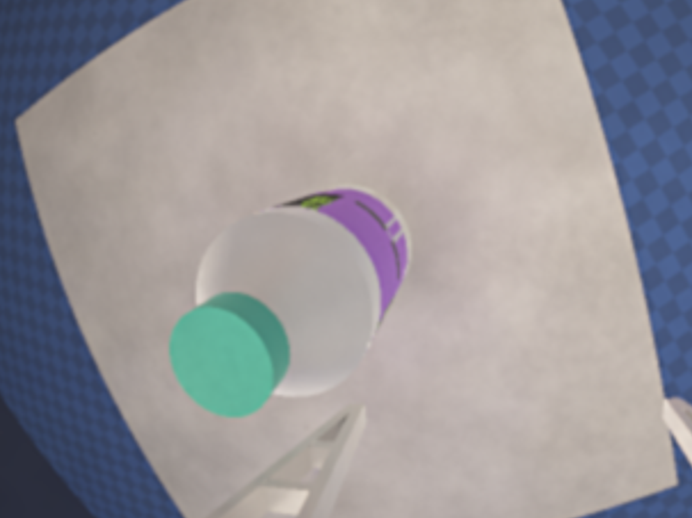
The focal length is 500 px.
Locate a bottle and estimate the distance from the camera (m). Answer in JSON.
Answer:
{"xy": [291, 300], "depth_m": 0.138}

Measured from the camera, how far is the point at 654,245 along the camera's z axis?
219 mm

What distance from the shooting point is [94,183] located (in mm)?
290

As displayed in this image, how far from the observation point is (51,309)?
325 mm

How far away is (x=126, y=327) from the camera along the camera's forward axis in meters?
0.307

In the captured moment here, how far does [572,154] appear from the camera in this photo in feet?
0.721
